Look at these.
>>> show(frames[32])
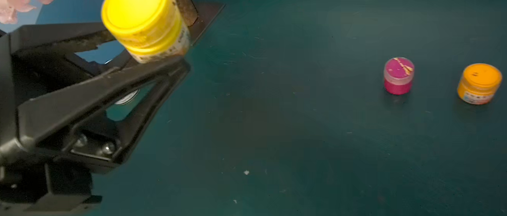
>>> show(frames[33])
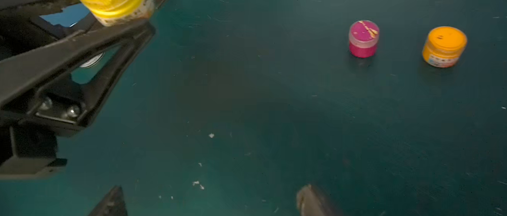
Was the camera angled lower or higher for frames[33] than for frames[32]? lower
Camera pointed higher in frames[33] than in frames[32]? no
